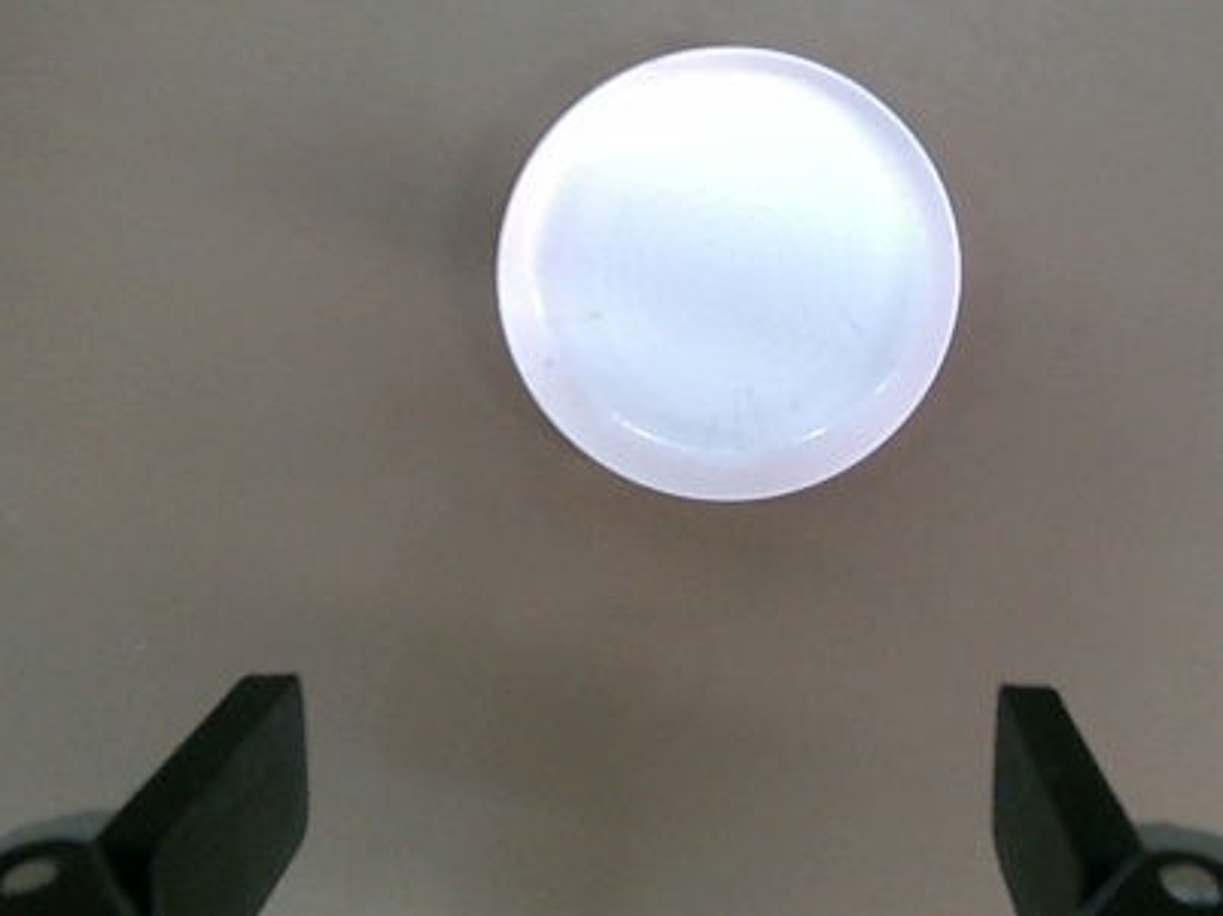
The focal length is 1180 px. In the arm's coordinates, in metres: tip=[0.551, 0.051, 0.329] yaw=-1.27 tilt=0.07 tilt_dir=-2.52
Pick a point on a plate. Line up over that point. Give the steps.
Plate: pixel (725, 278)
Going straight down, the gripper lands at: (684, 285)
Error right in the image ≈ 0.016 m
Error up in the image ≈ 0.002 m
Image right, in the arm's axes = (cos(yaw), sin(yaw)) = (cos(-1.27), sin(-1.27)) = (0.296, -0.955)
Image up, in the arm's axes = (-sin(yaw), cos(yaw)) = (0.955, 0.296)
Move = error right × image right + error up × image up = 0.016 × (0.296, -0.955) + 0.002 × (0.955, 0.296) = (0.007, -0.015) m
Goal = tip + move = (0.551, 0.051) + (0.007, -0.015) = (0.558, 0.036) m
Length of the move = √(0.007² + (-0.015)²) = 0.017 m
Lined up already (within 0.02 m)? 0.017 < 0.02, so yes
